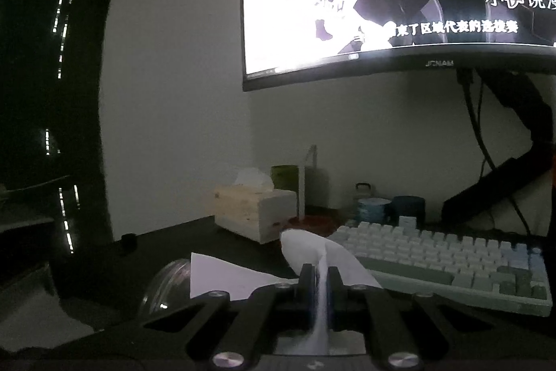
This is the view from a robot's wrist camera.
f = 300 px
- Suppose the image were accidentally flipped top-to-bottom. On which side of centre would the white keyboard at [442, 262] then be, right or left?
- Right.
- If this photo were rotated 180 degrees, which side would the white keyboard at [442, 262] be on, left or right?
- Left.
